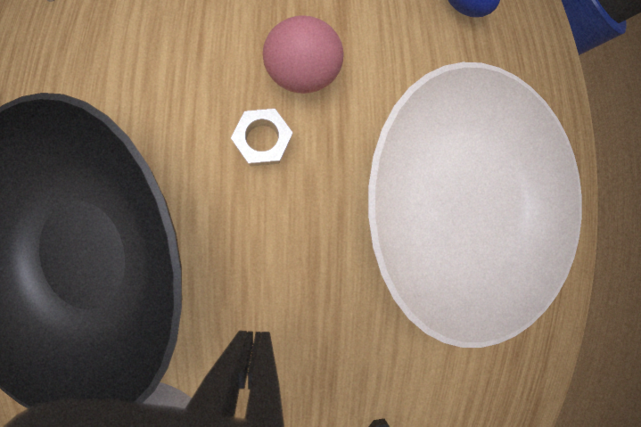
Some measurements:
> In the wrist camera's image, what's the vertical gap between the bowl near 473,204 and the gripper's pointing direction in mm? Digits only. Use signs: + is down.
-53
> Is my hand nearer to the nut near 254,122 or to the ball near 303,54?
nut
> Alignment to the bowl near 60,255, two components please: lateral and vertical. Give it in mm. Digits only. Positive means right and down.
[-119, -24]
> How much should the hand move in the plane perpendicular to the gripper's axis to point right at the spot at pixel 546,91 in mm? Digits only. Count right and down as positive.
[211, -139]
